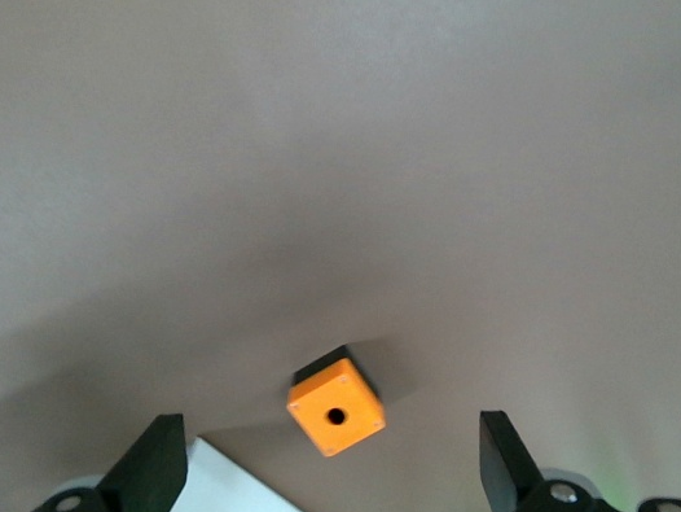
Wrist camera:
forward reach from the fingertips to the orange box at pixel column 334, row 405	33.5 cm.
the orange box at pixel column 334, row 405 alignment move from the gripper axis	1.8 cm to the left / 15.1 cm down.
